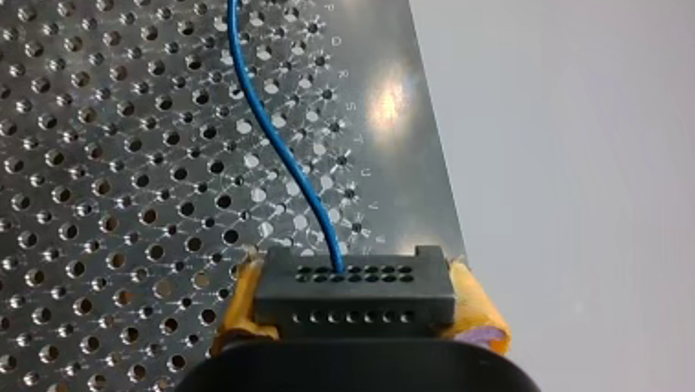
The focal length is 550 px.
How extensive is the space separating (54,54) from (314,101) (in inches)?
5.57

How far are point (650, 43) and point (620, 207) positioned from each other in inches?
4.43

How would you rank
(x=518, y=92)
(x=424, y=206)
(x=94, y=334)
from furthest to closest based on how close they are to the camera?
(x=518, y=92) → (x=424, y=206) → (x=94, y=334)

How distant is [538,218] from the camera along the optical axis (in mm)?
343

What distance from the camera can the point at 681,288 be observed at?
0.357 m

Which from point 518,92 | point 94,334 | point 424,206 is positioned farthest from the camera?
point 518,92

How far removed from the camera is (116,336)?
11.32 inches

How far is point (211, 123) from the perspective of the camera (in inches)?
12.13

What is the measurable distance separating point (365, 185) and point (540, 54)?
14.4cm

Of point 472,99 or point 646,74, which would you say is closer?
point 472,99

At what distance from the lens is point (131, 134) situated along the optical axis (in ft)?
0.985

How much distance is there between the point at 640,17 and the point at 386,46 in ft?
0.581

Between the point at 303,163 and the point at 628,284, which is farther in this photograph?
the point at 628,284

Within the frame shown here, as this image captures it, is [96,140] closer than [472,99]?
Yes

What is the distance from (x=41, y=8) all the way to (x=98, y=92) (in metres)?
0.054

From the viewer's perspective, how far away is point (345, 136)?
1.053ft

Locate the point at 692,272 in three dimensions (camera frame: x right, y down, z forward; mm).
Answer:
(224, 49, 360)

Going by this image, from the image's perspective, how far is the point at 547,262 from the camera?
34.2cm

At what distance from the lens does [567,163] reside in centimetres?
35.0

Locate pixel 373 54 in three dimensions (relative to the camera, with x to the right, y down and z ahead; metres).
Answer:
(0.015, -0.084, 0.330)

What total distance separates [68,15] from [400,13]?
187mm

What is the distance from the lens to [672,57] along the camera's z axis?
370 millimetres

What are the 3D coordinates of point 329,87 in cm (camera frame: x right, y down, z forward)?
(-1.1, -6.4, 32.3)
